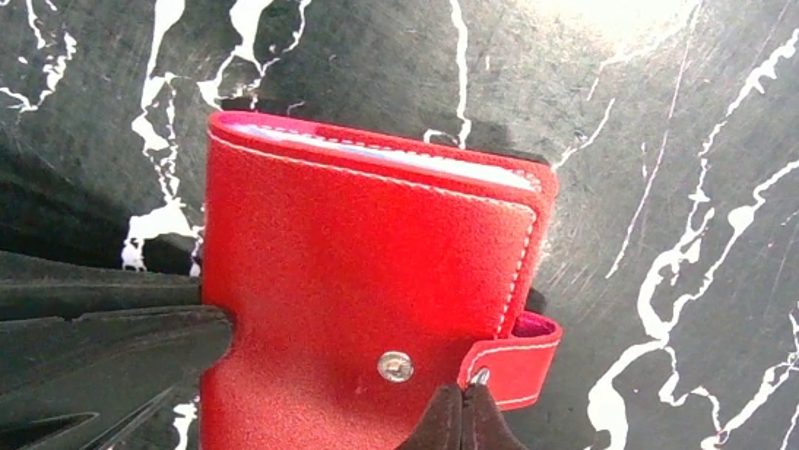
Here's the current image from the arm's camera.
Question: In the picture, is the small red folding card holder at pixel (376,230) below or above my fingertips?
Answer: above

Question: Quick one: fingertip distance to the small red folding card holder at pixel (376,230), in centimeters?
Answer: 4.3 cm

